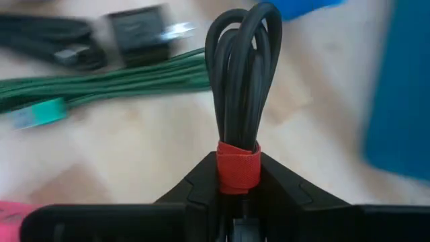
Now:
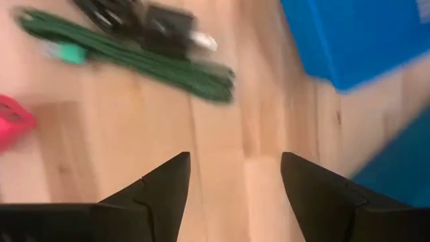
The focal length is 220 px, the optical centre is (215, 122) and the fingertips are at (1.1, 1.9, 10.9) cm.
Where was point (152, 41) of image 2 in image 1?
[130, 52]
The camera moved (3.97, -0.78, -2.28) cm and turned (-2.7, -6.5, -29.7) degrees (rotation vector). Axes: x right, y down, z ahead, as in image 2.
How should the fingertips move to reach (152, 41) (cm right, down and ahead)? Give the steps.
Same point in image 1: (130, 52)
Lens distortion: small
Without the rotation = (130, 52) rotated by (2.7, 6.5, 29.7) degrees = (203, 16)
Parallax in x = 203 − 152 = 51 px
Pixels from centre = 203 − 215 = -12 px
Depth = (focal length × move right − pixels from centre × move ahead) ÷ parallax = (220 × 3.97 − (-12) × (-2.28)) ÷ 51 = (873.4 − 27.36) ÷ 51 = 846.04 ÷ 51 = 16.6 cm
Right of the camera = (x − centre x) × depth ÷ focal length = (152 − 215) × 16.6 ÷ 220 = -4.8 cm
Down from the camera = (y − centre y) × depth ÷ focal length = (41 − 122) × 16.6 ÷ 220 = -6.1 cm
Offset = (right, down, depth) − fingertips = (-4.8, -6.1, 16.6) − (1.1, 1.9, 10.9) = (-5.9, -8.0, 5.7) cm
Would the fingertips close on that exact spot? no
